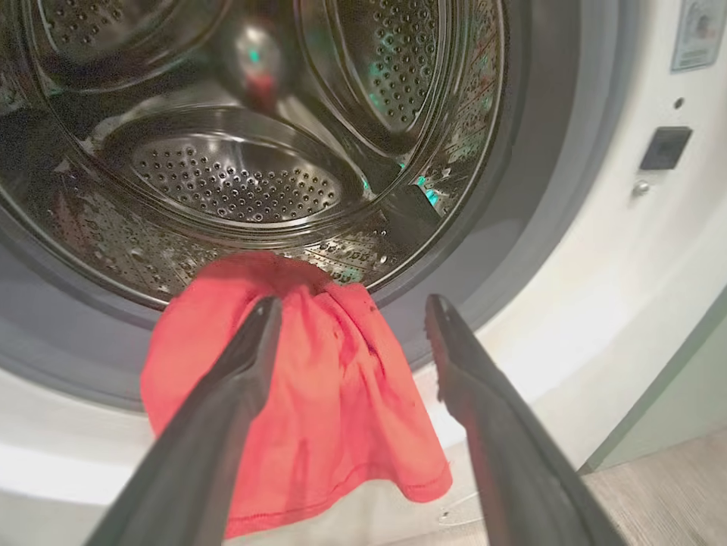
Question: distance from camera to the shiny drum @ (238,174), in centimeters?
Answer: ~48.7 cm

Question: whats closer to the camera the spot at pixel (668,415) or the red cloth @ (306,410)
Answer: the red cloth @ (306,410)

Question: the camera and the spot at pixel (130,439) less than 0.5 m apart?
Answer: yes

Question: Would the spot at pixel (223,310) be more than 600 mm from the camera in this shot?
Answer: no

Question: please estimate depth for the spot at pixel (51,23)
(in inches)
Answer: ~12.7 in

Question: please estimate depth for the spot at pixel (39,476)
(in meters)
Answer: ~0.225 m

